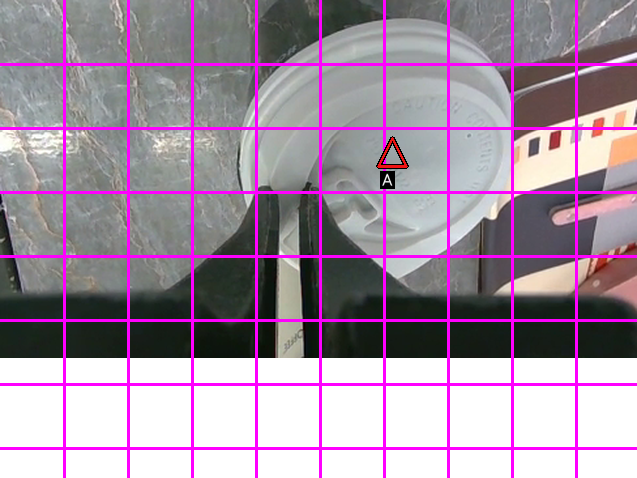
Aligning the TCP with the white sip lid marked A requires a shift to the right.
